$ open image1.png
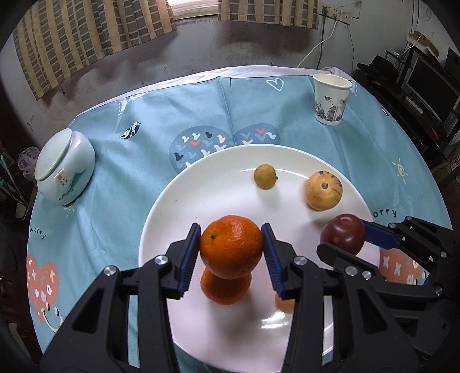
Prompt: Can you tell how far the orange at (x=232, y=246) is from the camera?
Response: It's 10.0 cm away.

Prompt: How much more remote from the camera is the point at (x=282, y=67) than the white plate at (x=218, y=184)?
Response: That's about 59.4 cm.

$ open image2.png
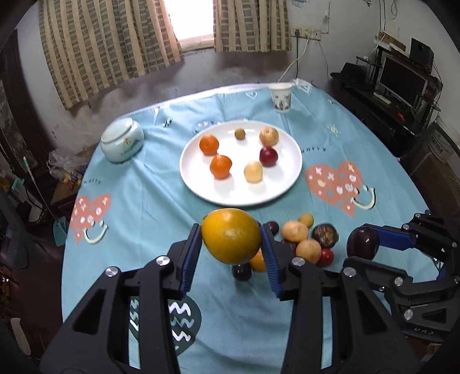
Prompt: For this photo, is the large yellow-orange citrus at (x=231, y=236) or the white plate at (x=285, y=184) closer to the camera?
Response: I'd say the large yellow-orange citrus.

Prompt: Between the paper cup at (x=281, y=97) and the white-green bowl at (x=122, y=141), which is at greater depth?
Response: Farther: the paper cup

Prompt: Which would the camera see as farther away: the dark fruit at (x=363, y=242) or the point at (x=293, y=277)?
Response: The dark fruit at (x=363, y=242) sits farther back.

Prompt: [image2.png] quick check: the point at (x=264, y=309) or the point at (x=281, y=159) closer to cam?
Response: Closer: the point at (x=264, y=309)

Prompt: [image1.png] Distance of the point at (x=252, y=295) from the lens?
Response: The depth is 14.6 cm.

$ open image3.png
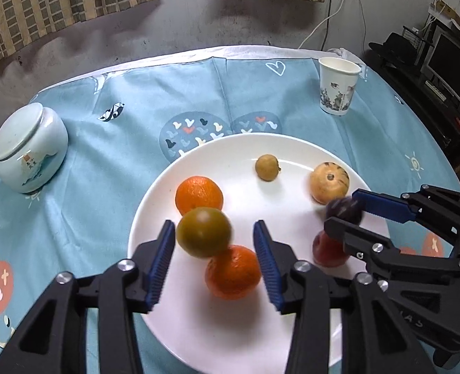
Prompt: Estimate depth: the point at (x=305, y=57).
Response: Maybe 39.9 cm.

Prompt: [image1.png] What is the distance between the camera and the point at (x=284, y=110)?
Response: The camera is 28.9 cm from the point at (x=284, y=110).

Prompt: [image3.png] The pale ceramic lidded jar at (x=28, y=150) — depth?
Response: 17.6 cm.

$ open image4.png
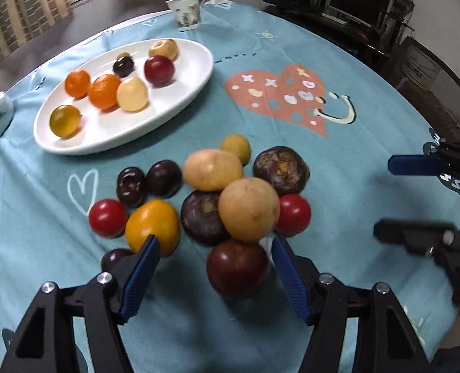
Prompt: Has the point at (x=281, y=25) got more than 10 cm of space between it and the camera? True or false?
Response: True

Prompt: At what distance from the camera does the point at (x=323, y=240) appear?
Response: It's roughly 15.2 cm from the lens.

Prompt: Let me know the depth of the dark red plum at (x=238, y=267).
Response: Close to 11.0 cm.

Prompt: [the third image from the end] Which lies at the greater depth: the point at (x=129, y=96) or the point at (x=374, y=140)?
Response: The point at (x=129, y=96) is farther.

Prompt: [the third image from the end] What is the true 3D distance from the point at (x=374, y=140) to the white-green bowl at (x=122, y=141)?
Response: I get 71.6 cm.

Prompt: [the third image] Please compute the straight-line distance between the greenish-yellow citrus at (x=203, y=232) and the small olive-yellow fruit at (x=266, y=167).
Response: That's roughly 12.3 cm.

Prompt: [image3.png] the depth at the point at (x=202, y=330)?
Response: That's 15.4 cm.

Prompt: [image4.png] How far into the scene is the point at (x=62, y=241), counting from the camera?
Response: Looks like 13.6 cm.

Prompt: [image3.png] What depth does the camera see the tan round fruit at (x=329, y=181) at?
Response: Somewhere near 20.8 cm.

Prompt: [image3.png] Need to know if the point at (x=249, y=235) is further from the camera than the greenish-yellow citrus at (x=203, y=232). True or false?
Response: True

